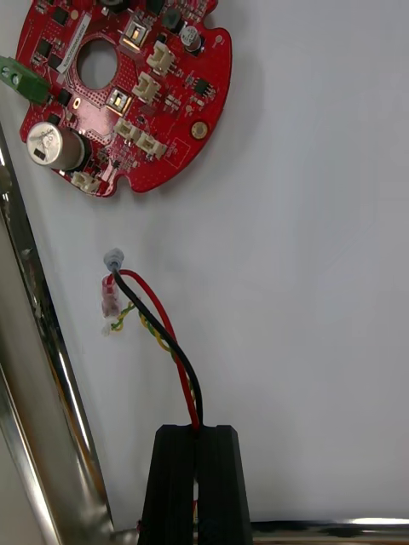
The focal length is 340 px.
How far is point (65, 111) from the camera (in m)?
0.136
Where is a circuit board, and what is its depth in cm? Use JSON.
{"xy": [169, 83], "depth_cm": 12.3}
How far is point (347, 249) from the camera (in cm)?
14.3
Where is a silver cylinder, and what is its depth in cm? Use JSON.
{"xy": [44, 145], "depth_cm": 12.3}
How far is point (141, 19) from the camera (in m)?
0.122
